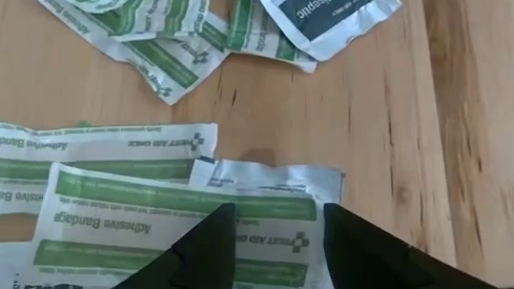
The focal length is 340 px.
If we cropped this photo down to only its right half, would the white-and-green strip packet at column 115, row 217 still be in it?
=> No.
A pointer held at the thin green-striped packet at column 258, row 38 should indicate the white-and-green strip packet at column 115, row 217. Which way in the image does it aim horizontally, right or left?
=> Left.
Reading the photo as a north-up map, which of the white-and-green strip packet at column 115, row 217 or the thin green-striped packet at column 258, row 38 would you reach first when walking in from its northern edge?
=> The thin green-striped packet.
